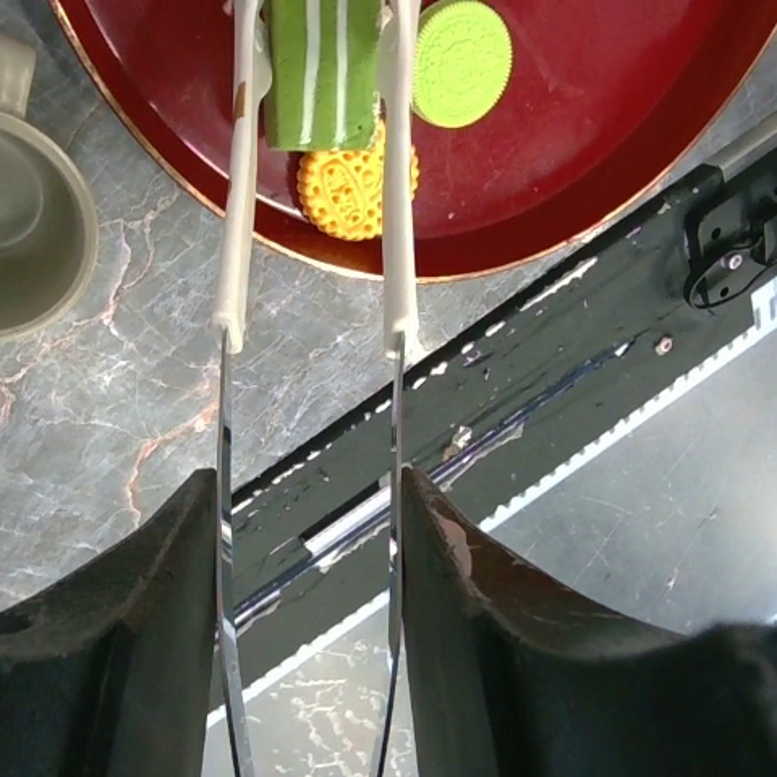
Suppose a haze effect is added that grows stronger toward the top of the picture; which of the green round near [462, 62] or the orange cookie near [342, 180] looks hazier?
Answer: the green round
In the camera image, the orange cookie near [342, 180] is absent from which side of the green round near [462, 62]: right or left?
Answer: right
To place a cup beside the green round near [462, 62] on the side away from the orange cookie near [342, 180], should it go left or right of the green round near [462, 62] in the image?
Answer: right
